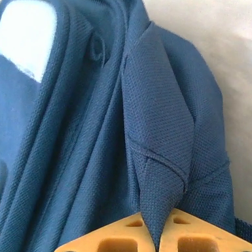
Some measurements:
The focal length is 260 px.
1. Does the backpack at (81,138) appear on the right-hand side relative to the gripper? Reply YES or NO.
NO
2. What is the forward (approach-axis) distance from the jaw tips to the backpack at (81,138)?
3.6 centimeters from the fingertips.
